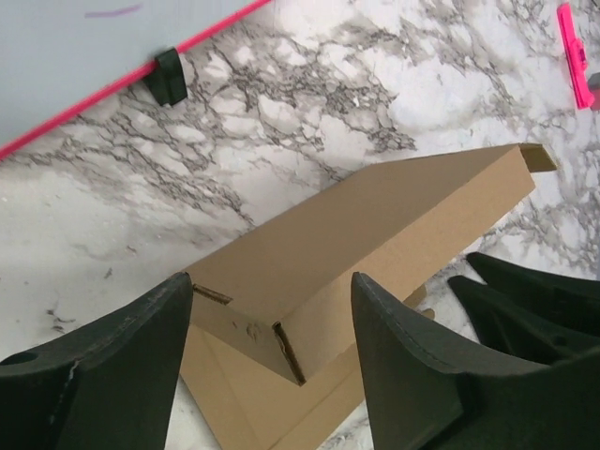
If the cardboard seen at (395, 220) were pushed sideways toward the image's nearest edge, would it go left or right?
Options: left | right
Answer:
right
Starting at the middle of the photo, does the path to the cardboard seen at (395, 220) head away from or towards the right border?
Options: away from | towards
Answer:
towards
